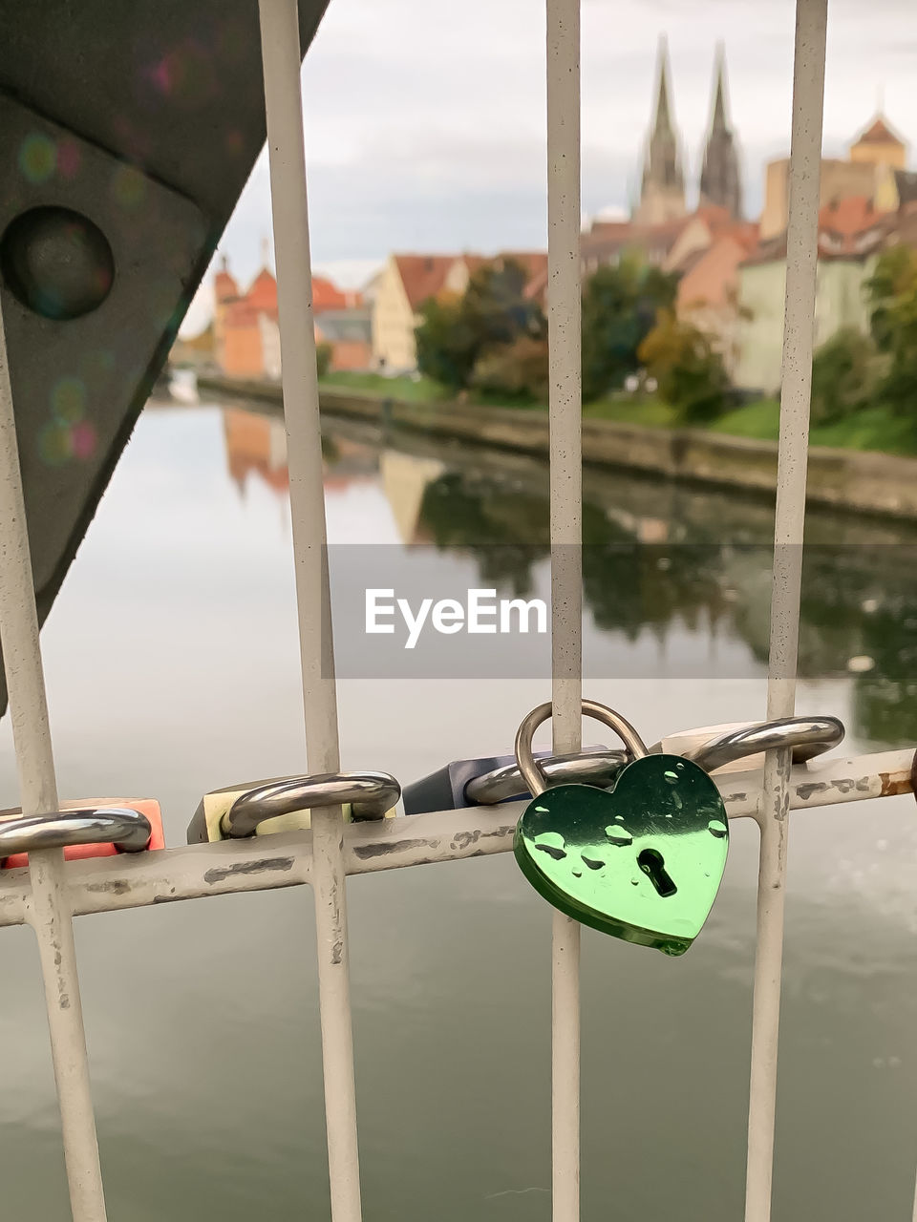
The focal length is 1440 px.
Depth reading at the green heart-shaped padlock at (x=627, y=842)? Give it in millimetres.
345 millimetres.
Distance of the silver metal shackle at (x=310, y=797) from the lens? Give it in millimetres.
329 millimetres.
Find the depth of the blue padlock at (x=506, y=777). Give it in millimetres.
351 millimetres.
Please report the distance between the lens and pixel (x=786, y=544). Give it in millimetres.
368 millimetres.
